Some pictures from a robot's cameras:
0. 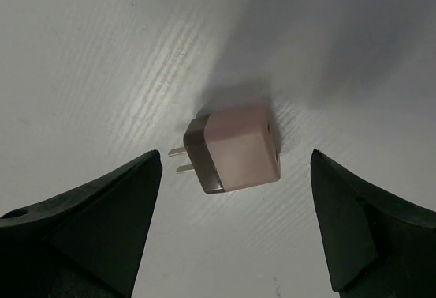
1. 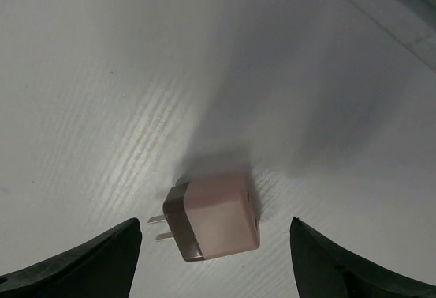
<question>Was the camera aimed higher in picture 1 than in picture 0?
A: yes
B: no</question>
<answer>A</answer>
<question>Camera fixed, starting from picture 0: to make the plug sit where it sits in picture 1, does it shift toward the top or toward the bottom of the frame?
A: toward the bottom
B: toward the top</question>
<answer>A</answer>
